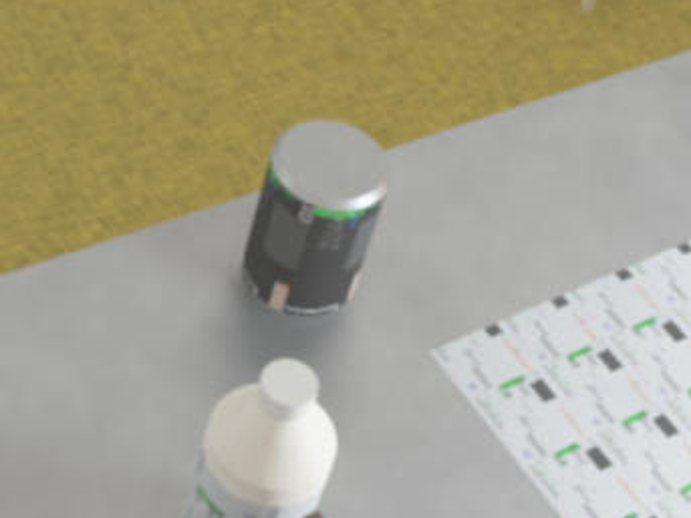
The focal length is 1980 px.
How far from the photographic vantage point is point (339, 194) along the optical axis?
1.171m

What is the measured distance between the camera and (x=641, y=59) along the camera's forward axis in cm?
289.0

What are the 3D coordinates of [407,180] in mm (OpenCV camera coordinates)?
(43, -54, 1348)

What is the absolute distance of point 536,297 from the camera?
1303 millimetres

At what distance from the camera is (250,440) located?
3.351 feet

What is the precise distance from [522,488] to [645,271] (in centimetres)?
21.5

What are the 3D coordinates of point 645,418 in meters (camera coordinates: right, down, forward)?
(0.190, 0.101, 1.255)

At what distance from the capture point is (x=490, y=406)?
4.050ft

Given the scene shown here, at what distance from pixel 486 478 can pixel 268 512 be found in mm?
200

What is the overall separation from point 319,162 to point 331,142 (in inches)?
0.78

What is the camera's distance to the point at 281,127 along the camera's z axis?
2638mm

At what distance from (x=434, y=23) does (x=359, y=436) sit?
5.611 feet

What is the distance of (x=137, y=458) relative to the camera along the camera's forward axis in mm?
1151

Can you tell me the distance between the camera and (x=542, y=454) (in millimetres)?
1218

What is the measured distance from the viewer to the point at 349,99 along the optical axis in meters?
2.702

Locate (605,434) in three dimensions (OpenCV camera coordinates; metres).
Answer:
(0.162, 0.109, 1.240)
